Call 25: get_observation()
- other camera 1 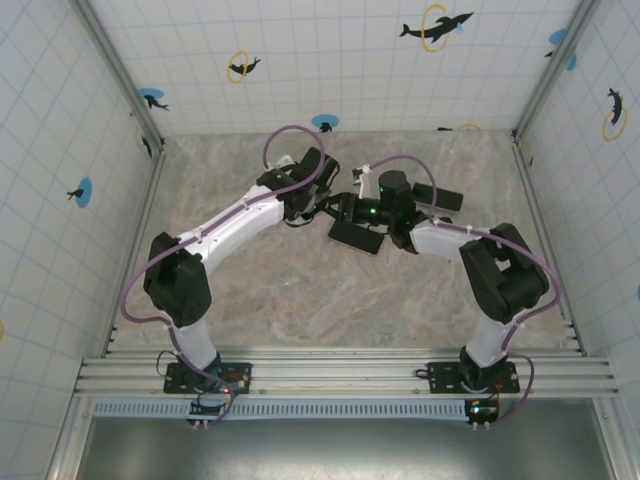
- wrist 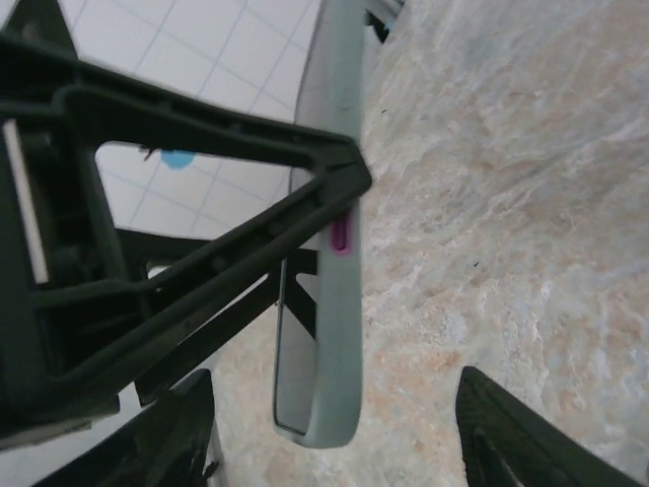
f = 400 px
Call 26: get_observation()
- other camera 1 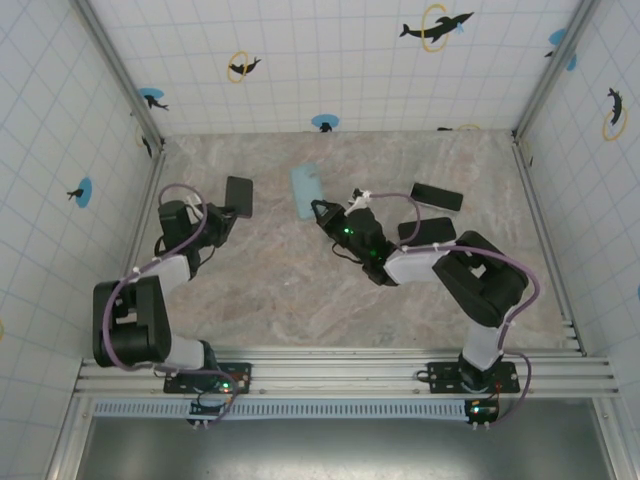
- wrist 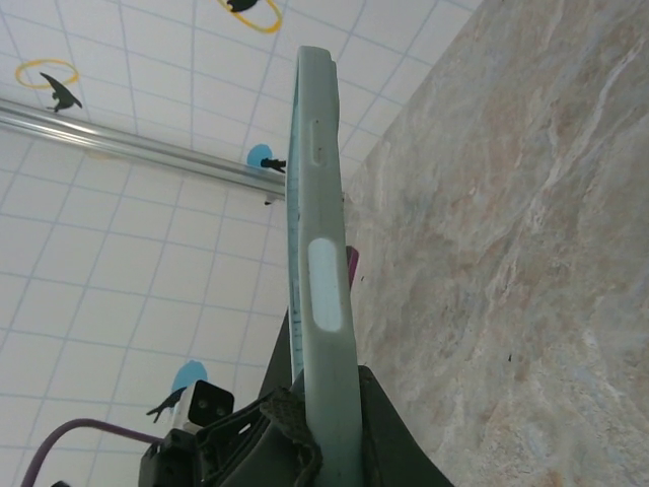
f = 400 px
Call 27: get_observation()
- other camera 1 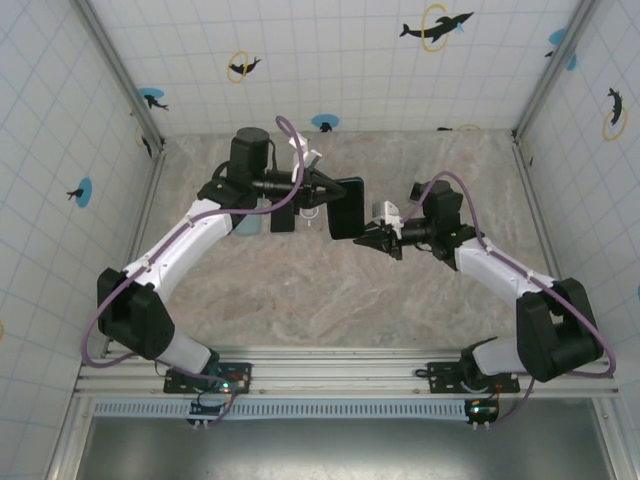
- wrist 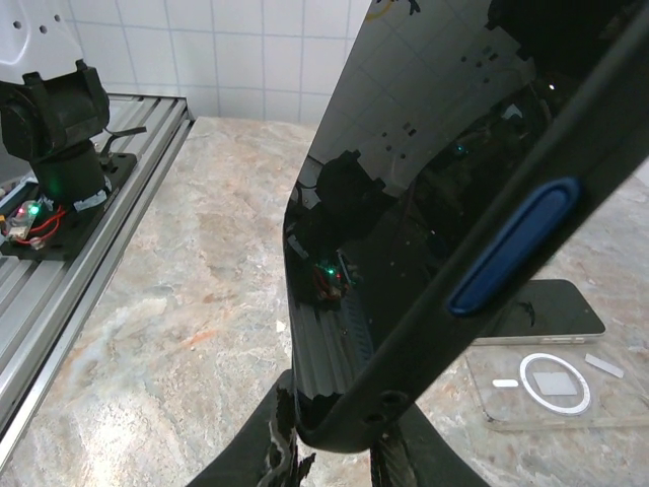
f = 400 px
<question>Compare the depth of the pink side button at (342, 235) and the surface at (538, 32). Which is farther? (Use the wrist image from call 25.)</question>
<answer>The surface at (538, 32)</answer>
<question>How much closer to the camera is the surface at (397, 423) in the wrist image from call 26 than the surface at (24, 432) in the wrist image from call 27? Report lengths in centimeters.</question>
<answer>20 centimetres</answer>
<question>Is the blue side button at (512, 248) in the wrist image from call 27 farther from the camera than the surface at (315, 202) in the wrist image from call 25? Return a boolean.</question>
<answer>False</answer>
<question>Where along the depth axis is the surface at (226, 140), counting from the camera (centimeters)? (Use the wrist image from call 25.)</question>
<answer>9 centimetres</answer>
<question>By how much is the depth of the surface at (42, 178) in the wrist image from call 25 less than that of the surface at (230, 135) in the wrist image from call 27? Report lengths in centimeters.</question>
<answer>54 centimetres</answer>
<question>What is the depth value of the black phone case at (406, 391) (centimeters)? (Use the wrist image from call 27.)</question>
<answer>6 centimetres</answer>
